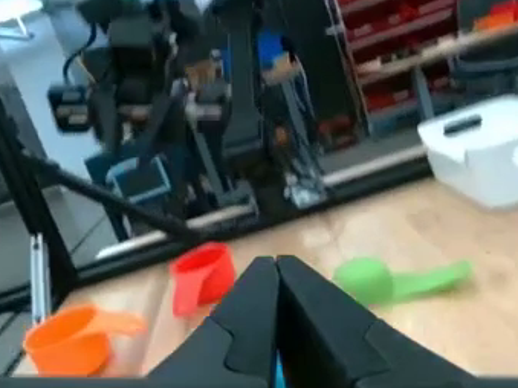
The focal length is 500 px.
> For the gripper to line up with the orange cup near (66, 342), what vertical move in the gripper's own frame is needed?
down: 26.1 centimetres
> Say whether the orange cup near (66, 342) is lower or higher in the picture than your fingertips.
lower
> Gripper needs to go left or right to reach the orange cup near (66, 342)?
left
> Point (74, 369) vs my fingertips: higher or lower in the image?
lower
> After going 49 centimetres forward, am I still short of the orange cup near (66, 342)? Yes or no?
no
